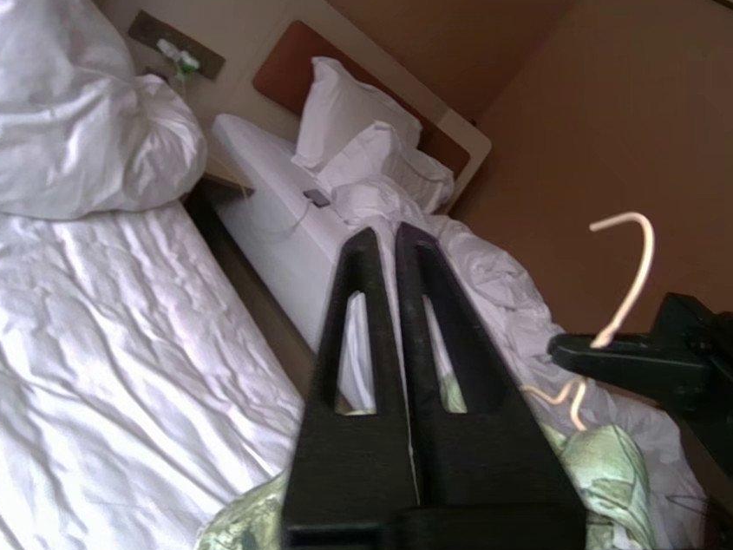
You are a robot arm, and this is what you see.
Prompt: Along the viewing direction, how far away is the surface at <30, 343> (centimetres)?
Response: About 61.9 centimetres.

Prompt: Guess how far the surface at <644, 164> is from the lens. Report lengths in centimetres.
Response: Estimated at 259.0 centimetres.

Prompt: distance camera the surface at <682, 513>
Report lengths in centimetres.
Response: The depth is 124.7 centimetres.

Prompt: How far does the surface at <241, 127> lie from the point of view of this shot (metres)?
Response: It's roughly 1.961 metres from the lens.

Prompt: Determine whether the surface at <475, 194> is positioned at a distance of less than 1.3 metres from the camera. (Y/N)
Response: N

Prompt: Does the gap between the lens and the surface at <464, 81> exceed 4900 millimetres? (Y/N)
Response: N

